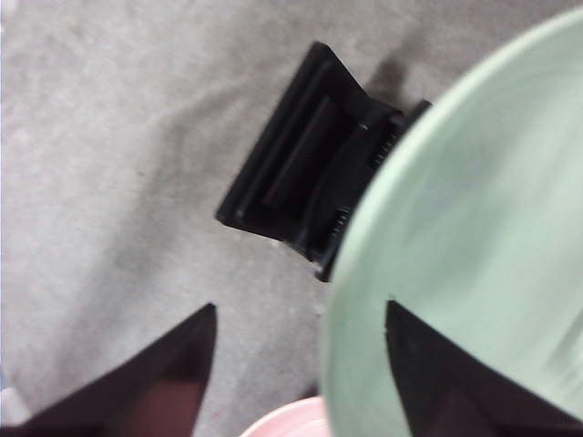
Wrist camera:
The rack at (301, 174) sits 26.0cm from the camera.
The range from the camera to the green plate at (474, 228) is 15.7cm.
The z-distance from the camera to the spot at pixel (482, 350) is 17.9cm.
